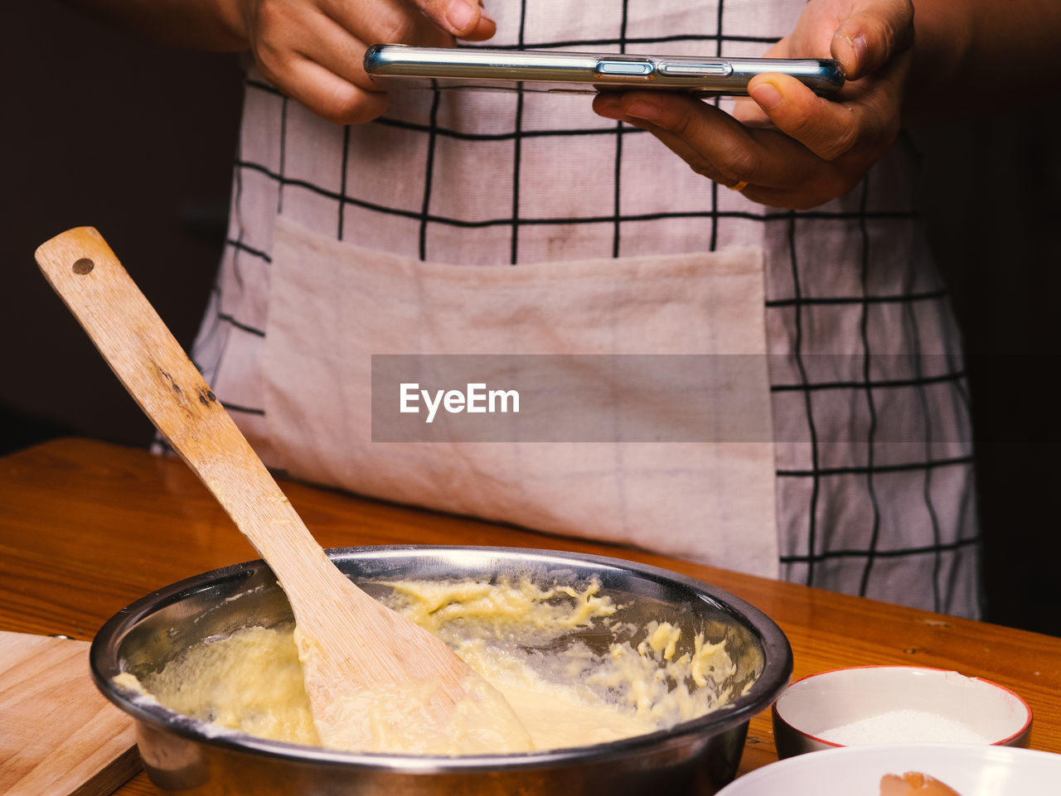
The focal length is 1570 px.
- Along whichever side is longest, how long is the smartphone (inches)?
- 6.7 inches
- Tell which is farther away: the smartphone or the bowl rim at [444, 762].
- The smartphone
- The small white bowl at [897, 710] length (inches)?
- 3.5 inches
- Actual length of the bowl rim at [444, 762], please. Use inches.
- 8.0 inches
